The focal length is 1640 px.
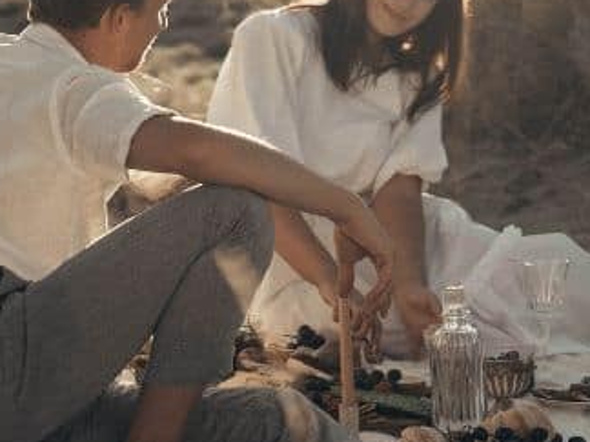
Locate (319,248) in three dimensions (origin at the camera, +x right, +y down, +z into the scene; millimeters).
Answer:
(61, 68, 4142)

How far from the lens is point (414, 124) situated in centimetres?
475

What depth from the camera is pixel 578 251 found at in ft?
16.4

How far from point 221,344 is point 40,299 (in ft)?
1.14

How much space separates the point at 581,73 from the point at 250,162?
5.02m

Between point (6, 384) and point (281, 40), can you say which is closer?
point (6, 384)

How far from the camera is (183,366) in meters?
3.05

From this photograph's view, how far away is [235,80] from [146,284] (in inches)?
70.9

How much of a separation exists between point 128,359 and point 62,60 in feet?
1.88

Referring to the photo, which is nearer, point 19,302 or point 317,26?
point 19,302

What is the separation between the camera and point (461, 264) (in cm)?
485

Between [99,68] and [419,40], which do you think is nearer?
[99,68]

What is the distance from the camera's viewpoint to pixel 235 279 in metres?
3.01

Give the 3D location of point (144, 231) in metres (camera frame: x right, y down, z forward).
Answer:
(-0.27, 0.02, 2.97)

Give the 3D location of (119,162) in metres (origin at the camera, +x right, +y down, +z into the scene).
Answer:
(-0.31, -0.10, 2.92)

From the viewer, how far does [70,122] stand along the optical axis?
117 inches

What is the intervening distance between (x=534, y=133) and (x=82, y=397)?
517 centimetres

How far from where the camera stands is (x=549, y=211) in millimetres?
6883

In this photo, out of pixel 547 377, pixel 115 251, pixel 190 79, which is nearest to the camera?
pixel 115 251

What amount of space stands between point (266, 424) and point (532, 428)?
2.61 feet

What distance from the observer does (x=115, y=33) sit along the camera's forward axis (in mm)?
3131

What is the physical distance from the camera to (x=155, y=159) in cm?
289

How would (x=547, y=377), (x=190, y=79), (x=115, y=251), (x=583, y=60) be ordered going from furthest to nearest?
1. (x=190, y=79)
2. (x=583, y=60)
3. (x=547, y=377)
4. (x=115, y=251)
